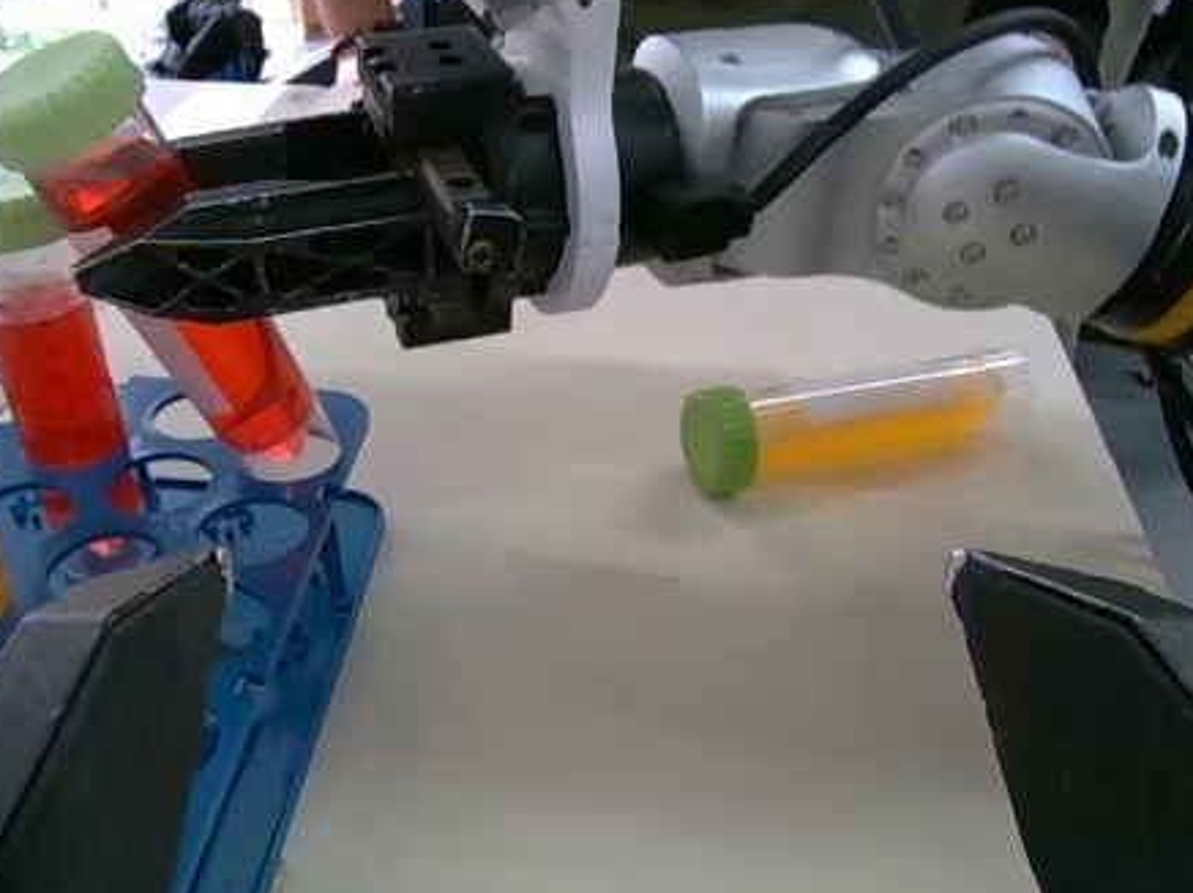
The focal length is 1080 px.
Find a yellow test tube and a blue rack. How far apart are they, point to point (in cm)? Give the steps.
Yellow test tube: pixel (907, 413), depth ≈ 36.8 cm
Blue rack: pixel (301, 542), depth ≈ 28.0 cm
Gap in the image plane ≈ 19.6 cm
Depth gap = 36.8 - 28.0 = 8.8 cm
Distance = √(gap in the image plane² + depth gap²) = √(19.6² + 8.8²) = 21.5 cm
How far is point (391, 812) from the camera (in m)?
0.264
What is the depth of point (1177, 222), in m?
0.260
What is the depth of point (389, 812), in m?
0.264
